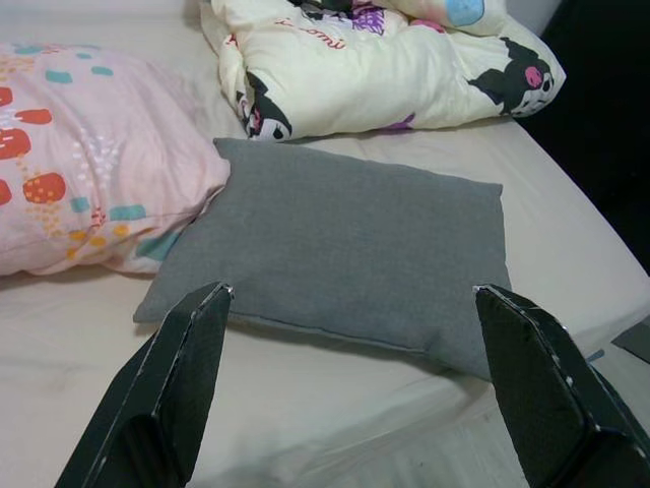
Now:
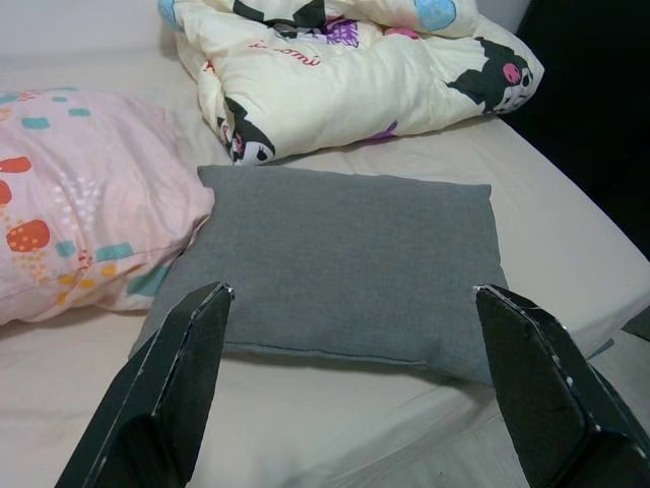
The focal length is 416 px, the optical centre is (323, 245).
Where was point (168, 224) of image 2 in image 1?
[182, 190]
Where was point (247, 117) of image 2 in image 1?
[267, 94]
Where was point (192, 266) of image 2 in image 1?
[203, 234]
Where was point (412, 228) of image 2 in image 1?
[423, 218]
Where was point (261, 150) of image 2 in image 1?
[278, 129]
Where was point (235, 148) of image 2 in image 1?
[252, 124]
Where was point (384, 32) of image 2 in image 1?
[410, 22]
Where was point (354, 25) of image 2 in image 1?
[381, 13]
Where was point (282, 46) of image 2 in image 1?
[308, 26]
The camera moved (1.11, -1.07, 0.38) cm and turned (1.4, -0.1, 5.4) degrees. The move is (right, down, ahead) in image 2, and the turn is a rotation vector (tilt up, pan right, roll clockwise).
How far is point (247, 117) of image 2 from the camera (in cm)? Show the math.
Same point in image 1: (267, 94)
Lens distortion: small
With the camera's turn undone = (267, 94) rotated by (-1.4, 0.1, -5.4) degrees = (255, 111)
Shift in x = 255 − 247 = 8 px, too small to triangulate
Depth ≈ 61.4 cm
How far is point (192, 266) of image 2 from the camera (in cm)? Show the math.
Same point in image 1: (203, 234)
Lens distortion: small
With the camera's turn undone = (203, 234) rotated by (-1.4, 0.1, -5.4) degrees = (204, 255)
Shift in x = 204 − 192 = 12 px
Pixels from centre = 204 − 323 = -119 px
Depth = (focal length × move right − pixels from centre × move ahead) / shift = (416 × 1.11 − (-119) × 0.38) / 12 = (461.76 − (-45.22)) / 12 = 506.98 / 12 = 42.2 cm
